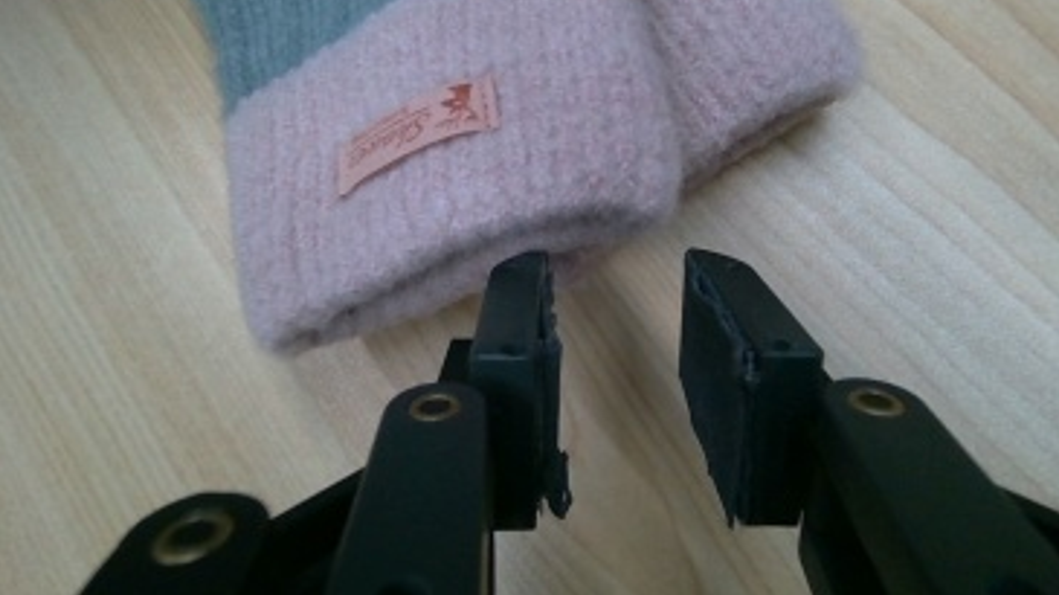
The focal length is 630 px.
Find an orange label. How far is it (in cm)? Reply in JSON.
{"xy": [422, 134], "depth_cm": 11.1}
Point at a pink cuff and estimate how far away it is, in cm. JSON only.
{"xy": [456, 216], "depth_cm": 10.6}
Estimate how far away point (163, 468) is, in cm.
13.2
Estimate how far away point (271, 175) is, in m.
0.12
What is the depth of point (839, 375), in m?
0.12
